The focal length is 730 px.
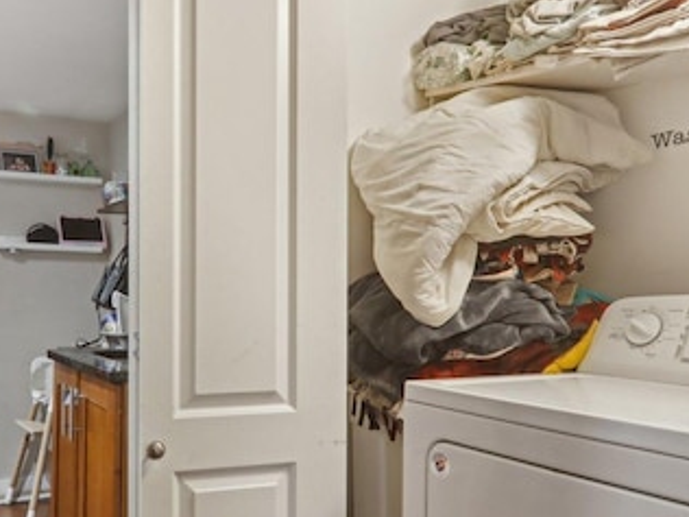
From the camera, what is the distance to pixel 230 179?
4.92 feet

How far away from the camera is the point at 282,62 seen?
5.18ft

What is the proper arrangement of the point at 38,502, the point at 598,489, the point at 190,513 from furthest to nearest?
1. the point at 38,502
2. the point at 190,513
3. the point at 598,489

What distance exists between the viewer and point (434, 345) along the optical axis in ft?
5.43

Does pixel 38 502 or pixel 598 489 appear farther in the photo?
pixel 38 502

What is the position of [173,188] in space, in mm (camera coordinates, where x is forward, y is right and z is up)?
(1438, -347, 140)

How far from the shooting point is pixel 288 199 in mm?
1572

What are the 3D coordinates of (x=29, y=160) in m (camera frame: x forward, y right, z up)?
(3.83, -1.74, 0.54)

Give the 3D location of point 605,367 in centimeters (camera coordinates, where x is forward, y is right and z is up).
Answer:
(165, 55, -24)

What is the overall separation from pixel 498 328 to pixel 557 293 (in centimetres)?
24

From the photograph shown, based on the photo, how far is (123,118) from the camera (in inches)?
156

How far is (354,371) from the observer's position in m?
1.82

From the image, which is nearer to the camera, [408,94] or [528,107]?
[528,107]

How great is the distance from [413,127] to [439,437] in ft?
2.28

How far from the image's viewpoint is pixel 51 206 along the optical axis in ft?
12.8

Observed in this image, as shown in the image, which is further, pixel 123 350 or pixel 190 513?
pixel 123 350

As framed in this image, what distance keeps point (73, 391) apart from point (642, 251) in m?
1.68

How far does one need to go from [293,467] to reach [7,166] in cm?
295

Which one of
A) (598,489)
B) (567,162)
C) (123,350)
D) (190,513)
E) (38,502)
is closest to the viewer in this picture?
(598,489)

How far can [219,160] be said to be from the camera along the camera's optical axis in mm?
1488

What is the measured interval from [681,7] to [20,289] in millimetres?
3403

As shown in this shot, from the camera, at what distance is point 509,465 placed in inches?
47.8

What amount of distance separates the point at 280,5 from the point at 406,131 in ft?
1.29
